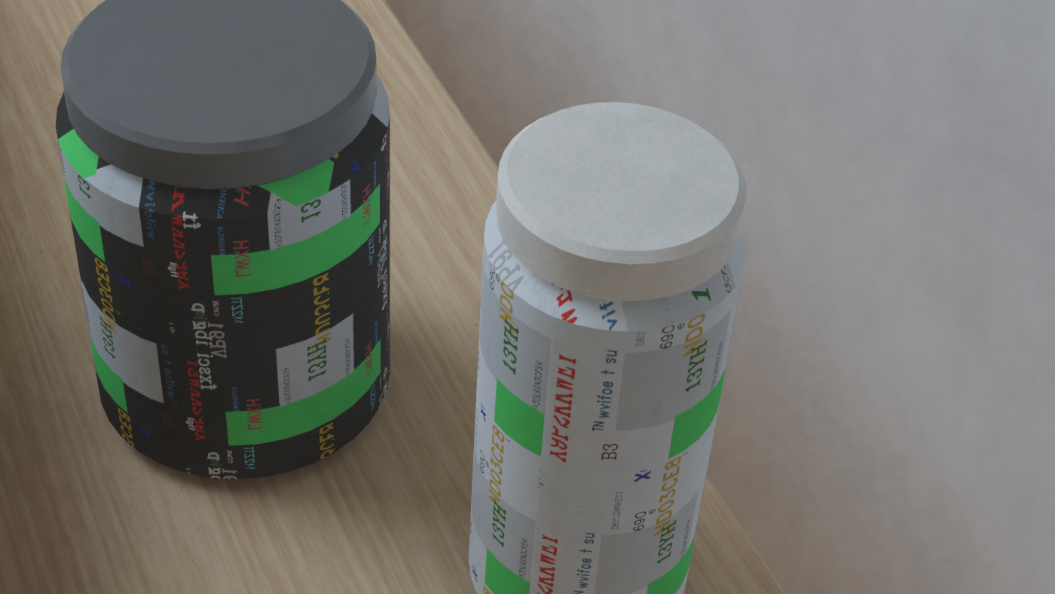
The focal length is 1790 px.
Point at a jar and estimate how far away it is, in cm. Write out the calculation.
Location: (230, 226)
Edges: (74, 239), (389, 239)
Apparent span = 389 - 74 = 315 px
Real span: about 8.6 cm
Depth = focal length * real span / apparent span = 1790 * 8.6 / 315 = 48.9 cm
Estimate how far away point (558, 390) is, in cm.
41.3
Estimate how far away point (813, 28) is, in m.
0.765
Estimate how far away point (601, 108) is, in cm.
42.2
